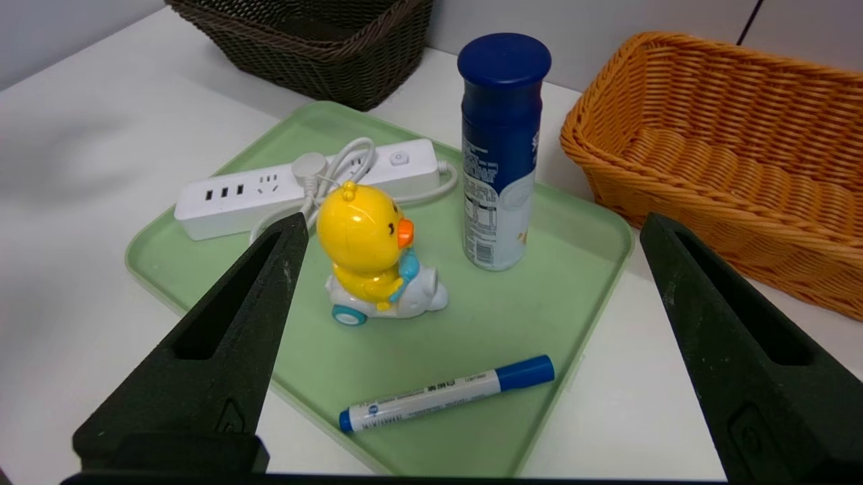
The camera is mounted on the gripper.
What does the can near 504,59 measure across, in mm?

About 44 millimeters.

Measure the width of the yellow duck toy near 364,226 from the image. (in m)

About 0.057 meters.

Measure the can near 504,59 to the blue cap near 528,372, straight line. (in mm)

About 193 millimeters.

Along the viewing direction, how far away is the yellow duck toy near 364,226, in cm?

About 25.4 centimeters.

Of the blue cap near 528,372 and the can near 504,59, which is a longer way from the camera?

The blue cap.

